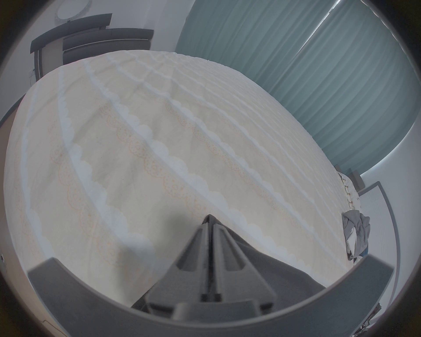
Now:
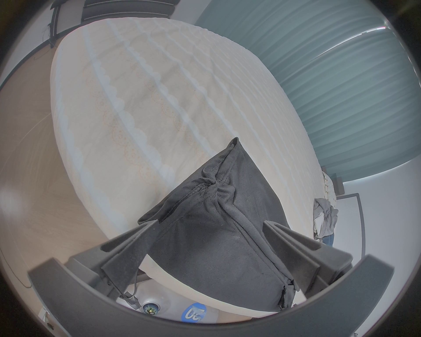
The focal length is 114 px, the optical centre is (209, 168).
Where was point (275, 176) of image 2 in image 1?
[297, 233]
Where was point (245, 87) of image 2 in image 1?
[227, 105]
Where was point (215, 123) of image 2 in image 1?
[165, 194]
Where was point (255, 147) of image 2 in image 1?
[257, 204]
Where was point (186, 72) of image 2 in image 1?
[121, 110]
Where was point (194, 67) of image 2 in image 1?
[139, 96]
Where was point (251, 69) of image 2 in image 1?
[233, 82]
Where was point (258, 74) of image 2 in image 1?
[242, 86]
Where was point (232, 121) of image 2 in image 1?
[205, 172]
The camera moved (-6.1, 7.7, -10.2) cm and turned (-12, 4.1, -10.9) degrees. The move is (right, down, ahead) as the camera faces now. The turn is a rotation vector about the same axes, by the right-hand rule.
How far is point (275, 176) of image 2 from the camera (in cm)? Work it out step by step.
Match in image 1: (297, 233)
Lens distortion: too large to triangulate
Estimated depth: about 27.6 cm
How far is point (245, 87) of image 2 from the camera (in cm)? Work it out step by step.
Match in image 1: (227, 105)
Lens distortion: too large to triangulate
Estimated depth: about 32.3 cm
